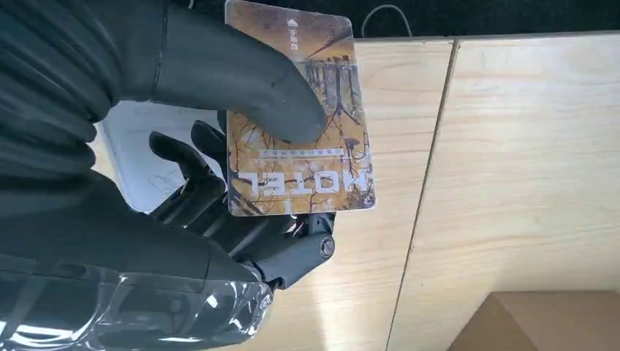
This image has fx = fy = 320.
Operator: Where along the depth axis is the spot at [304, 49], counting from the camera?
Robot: Maybe 12.7 centimeters.
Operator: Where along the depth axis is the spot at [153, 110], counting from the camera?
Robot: The depth is 17.4 centimeters.
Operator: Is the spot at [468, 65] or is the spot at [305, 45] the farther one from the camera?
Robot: The spot at [468, 65] is more distant.
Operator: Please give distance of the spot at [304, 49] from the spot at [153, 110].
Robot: About 9.7 centimeters apart.
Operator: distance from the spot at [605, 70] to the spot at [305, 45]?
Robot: It's about 22.8 centimeters.
